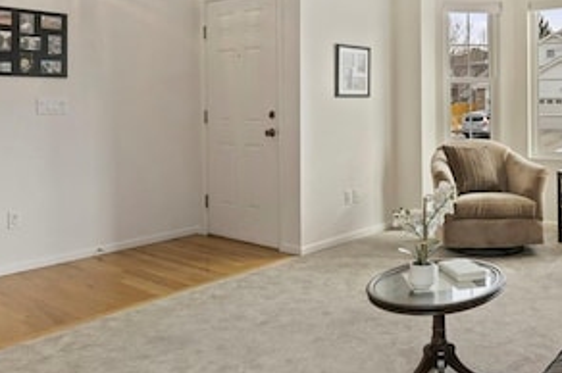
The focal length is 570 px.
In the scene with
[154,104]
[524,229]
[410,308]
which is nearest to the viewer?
[410,308]

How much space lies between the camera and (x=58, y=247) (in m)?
4.77

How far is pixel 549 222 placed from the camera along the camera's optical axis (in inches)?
206

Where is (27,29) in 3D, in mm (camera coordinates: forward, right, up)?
(4434, -1793, 1165)

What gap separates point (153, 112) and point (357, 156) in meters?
1.79

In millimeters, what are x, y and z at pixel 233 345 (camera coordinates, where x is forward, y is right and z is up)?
(3007, -200, -752)

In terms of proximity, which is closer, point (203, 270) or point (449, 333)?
point (449, 333)

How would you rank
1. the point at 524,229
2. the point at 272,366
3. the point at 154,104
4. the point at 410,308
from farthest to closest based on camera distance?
the point at 154,104 → the point at 524,229 → the point at 272,366 → the point at 410,308

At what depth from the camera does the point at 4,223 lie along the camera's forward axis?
4.50 m

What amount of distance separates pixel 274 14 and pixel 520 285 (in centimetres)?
280

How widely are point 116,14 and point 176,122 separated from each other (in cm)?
103

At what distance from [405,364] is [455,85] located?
355 cm

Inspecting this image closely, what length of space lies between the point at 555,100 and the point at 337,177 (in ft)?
7.50

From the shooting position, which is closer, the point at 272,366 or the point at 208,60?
the point at 272,366

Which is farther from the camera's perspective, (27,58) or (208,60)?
(208,60)

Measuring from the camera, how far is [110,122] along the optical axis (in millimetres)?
4923

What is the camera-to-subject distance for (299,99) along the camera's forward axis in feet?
14.9

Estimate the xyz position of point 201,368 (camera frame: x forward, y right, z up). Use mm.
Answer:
(2788, -325, -788)

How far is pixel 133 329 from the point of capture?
332 cm

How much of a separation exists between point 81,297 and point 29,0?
217cm

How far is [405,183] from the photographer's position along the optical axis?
5387 millimetres

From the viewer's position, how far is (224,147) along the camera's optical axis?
17.2ft

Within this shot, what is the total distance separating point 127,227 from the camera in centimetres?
511
